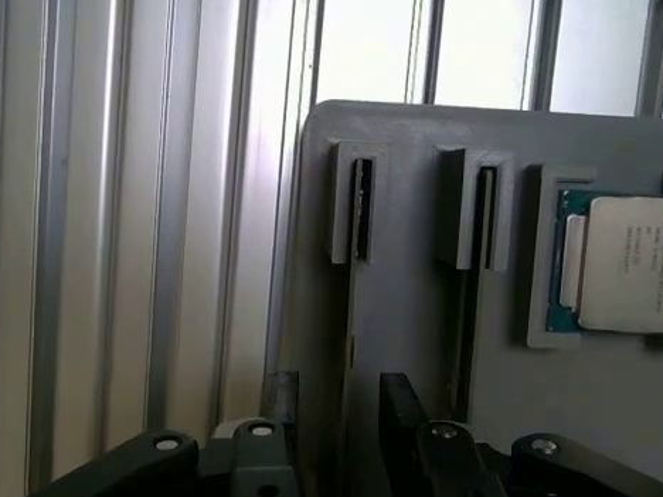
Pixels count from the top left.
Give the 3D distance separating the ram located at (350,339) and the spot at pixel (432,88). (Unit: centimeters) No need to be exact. It comes to 9 cm.
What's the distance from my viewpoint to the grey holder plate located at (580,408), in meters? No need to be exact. The camera is 0.20 m from the grey holder plate located at (580,408).
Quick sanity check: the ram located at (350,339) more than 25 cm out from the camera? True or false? False
